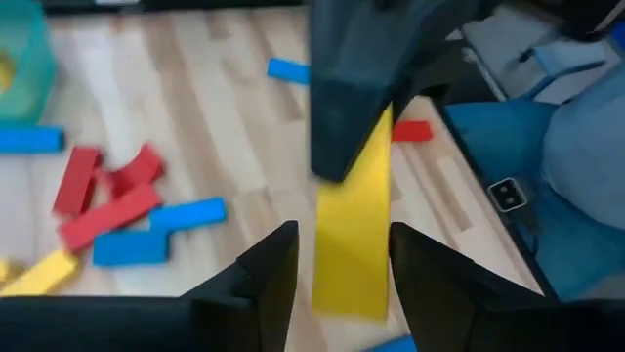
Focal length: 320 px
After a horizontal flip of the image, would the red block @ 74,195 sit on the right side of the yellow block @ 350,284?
yes
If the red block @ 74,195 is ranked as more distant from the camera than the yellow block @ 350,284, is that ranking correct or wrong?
correct
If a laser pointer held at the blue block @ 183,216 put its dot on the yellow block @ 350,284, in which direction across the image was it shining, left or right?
right
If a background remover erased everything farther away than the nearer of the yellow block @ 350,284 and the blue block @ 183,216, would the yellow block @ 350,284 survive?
yes
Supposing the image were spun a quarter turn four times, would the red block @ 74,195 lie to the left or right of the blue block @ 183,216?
left
